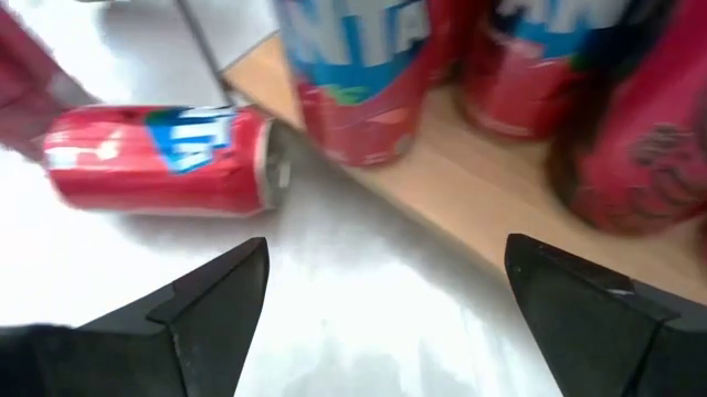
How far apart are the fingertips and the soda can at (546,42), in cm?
Roughly 11.0 cm.
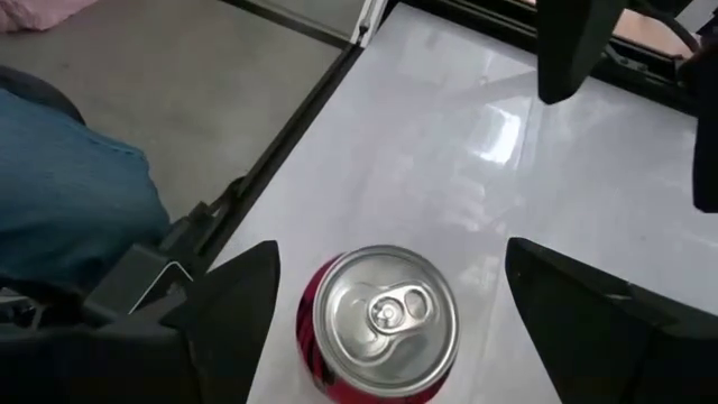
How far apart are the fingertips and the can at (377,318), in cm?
Roughly 3.1 cm.
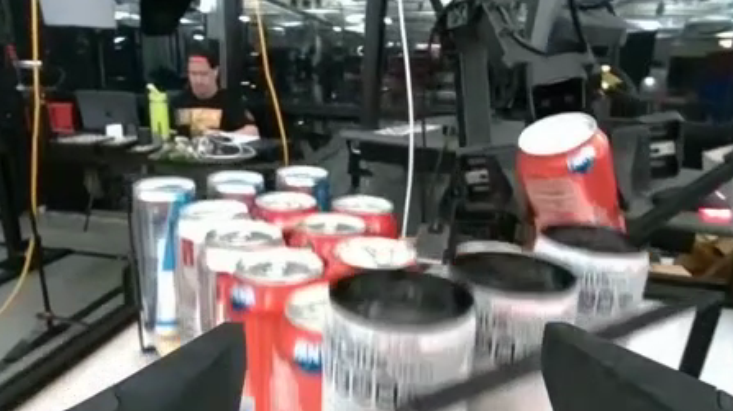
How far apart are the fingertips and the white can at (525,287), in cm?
Roughly 12.0 cm.
